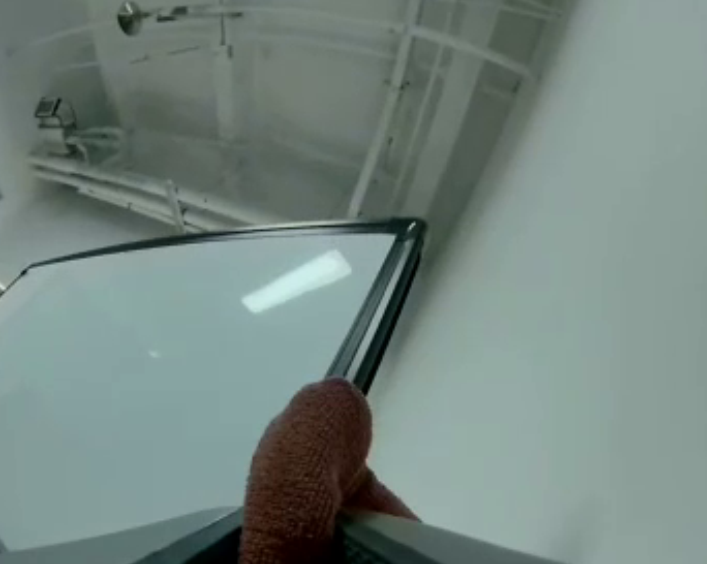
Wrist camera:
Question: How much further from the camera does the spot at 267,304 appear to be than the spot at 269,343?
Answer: 36 millimeters

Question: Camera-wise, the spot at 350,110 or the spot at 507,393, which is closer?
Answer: The spot at 507,393

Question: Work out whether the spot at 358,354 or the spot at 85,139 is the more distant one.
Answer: The spot at 85,139

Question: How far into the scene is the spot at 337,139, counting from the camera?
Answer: 2276 millimeters

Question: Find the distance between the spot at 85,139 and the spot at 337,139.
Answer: 2293 millimeters

